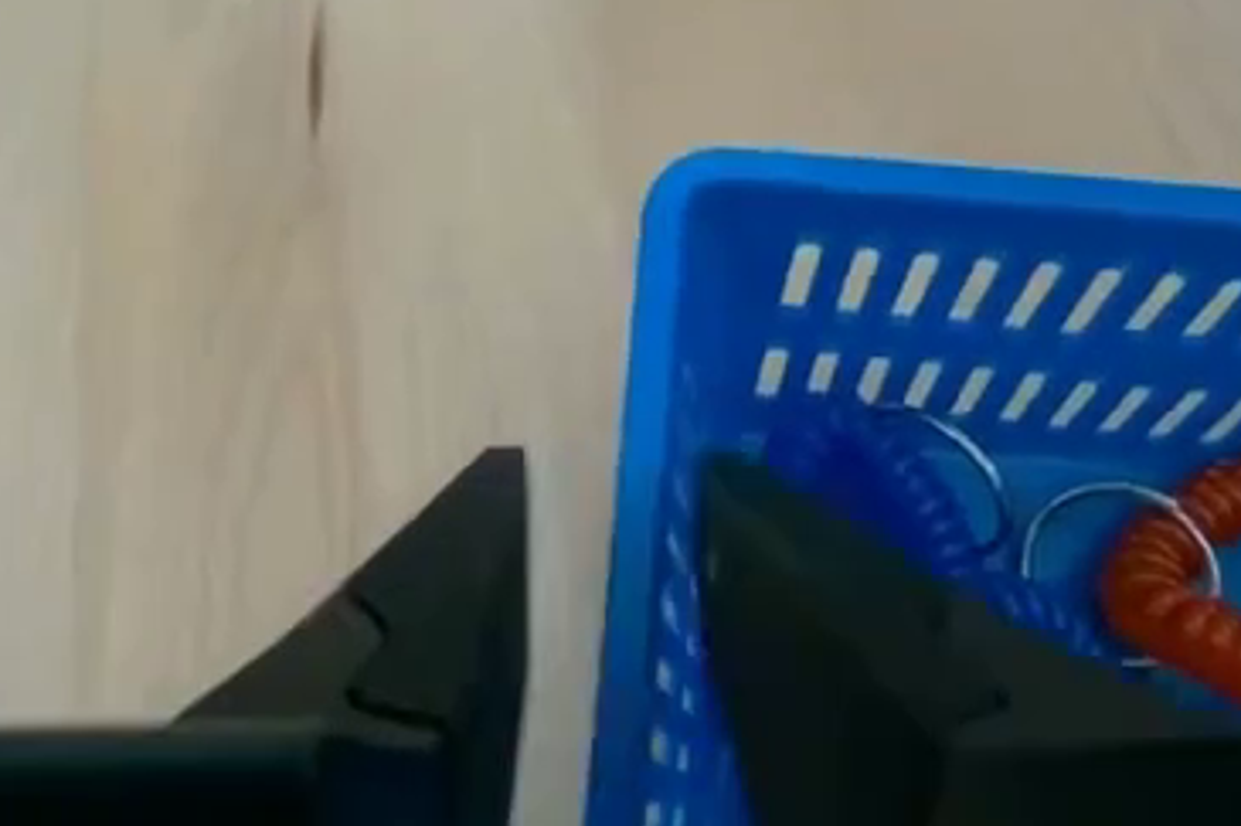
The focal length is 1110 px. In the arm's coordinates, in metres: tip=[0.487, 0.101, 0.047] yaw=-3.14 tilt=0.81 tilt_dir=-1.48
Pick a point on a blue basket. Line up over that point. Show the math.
Blue basket: at (1147, 331)
Going straight down, the gripper lands at: (625, 497)
Error right in the image ~ 0.065 m
Error up in the image ~ 0.026 m
Image right, in the arm's axes = (cos(yaw), sin(yaw)) = (cos(-3.14), sin(-3.14)) = (-1.000, -0.002)
Image up, in the arm's axes = (-sin(yaw), cos(yaw)) = (0.002, -1.000)
Move = error right * image right + error up * image up = 0.065 * (-1.000, -0.002) + 0.026 * (0.002, -1.000) = (-0.065, -0.026) m
Goal = tip + move = (0.487, 0.101) + (-0.065, -0.026) = (0.422, 0.075) m
Length of the move = sqrt((-0.065)**2 + (-0.026)**2) = 0.070 m
Lined up already (within 0.02 m)? 0.070 >= 0.02, so no
